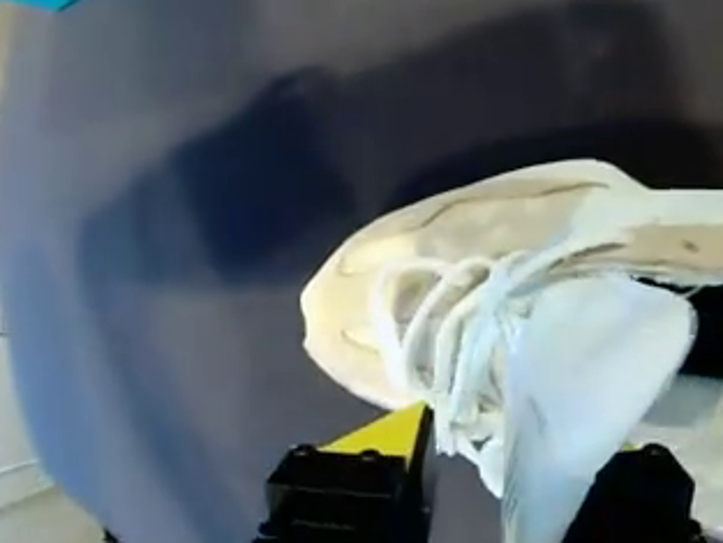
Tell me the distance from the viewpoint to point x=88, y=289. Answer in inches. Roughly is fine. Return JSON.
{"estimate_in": 17}
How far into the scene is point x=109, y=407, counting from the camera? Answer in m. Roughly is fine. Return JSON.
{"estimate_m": 0.45}
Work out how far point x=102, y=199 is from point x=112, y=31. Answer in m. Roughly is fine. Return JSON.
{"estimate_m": 0.15}
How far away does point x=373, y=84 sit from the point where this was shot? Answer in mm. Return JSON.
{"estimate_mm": 241}
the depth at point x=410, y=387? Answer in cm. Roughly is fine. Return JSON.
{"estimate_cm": 16}
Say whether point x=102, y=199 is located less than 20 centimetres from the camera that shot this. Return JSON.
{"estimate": false}
